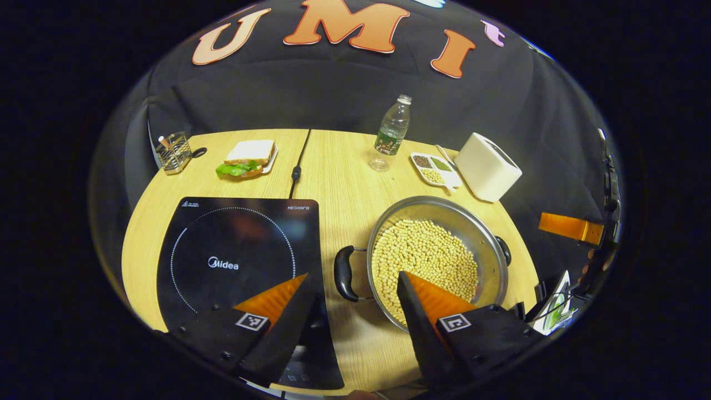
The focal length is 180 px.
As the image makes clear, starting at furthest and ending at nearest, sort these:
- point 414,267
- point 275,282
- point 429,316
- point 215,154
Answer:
point 215,154 > point 414,267 > point 275,282 > point 429,316

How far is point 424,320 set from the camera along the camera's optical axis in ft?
0.232

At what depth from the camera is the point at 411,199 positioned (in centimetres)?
29.6

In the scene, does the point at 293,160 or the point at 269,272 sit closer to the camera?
the point at 269,272

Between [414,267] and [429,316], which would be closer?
[429,316]

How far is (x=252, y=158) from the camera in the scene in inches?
13.11

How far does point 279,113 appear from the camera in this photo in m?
0.516

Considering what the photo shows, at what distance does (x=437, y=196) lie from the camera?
0.420 m

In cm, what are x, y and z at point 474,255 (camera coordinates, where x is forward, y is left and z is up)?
(28.8, -24.7, -12.1)

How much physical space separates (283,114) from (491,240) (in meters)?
0.730

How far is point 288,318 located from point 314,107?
648 mm

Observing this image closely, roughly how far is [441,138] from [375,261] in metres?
0.627

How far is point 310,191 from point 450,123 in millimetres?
592

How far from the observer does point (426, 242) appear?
30.5 cm

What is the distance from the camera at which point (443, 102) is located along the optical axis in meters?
0.474

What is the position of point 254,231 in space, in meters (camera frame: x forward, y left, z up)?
(0.220, 0.139, -0.045)

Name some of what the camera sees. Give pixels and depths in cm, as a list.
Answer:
- pot (439, 260): 28.5 cm
- wooden table (338, 166): 42.2 cm
- black cooktop (233, 261): 18.0 cm

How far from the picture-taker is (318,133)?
0.546 m
